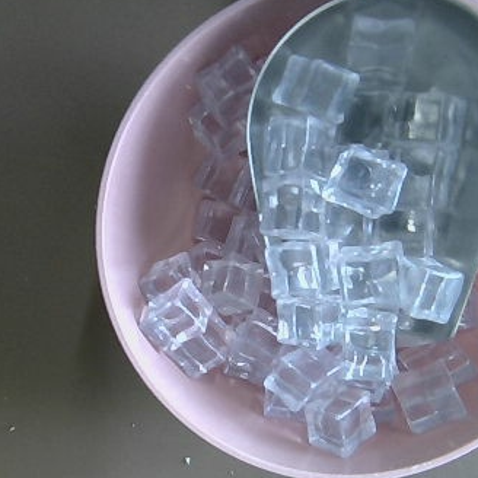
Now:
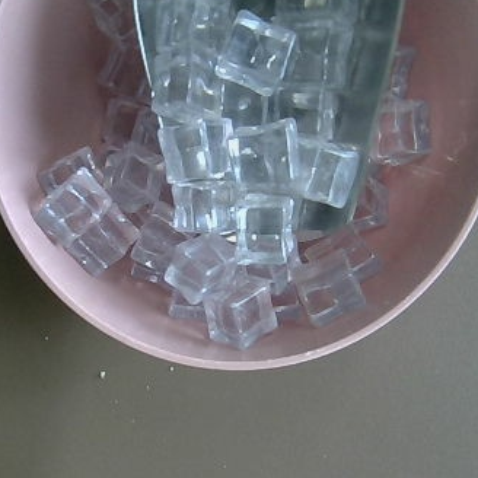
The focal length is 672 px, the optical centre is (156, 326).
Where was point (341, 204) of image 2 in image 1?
[444, 320]
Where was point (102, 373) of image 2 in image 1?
[187, 460]
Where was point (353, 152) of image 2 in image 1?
[458, 273]
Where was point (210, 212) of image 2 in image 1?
[314, 327]
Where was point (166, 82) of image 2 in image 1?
[274, 204]
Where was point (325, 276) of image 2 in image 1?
[425, 386]
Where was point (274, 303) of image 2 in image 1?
[372, 409]
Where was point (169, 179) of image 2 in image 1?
[273, 295]
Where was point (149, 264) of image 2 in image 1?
[244, 365]
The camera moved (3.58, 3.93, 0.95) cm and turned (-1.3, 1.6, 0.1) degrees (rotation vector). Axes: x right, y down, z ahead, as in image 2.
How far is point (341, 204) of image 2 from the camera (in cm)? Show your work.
Same point in image 1: (444, 320)
Lens distortion: small
Without the rotation = (444, 320) rotated by (1.3, -1.6, -0.1) degrees = (422, 304)
Parallax in y = 304 - 204 = 100 px
Pixels from centre = 304 - 326 = -22 px
Depth = (focal length × move down - pixels from centre × move ahead) / parallax = (672 × 3.93 - (-22) × 0.95) / 100 = (2640.96 - (-20.9)) / 100 = 2661.86 / 100 = 26.6 cm
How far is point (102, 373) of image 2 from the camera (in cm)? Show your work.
Same point in image 1: (187, 460)
Lens distortion: small
Without the rotation = (187, 460) rotated by (1.3, -1.6, -0.1) degrees = (168, 444)
Parallax in y = 444 - 373 = 71 px
Pixels from centre = 444 - 326 = 118 px
Depth = (focal length × move down - pixels from centre × move ahead) / parallax = (672 × 3.93 - 118 × 0.95) / 71 = (2640.96 - 112.1) / 71 = 2528.86 / 71 = 35.6 cm
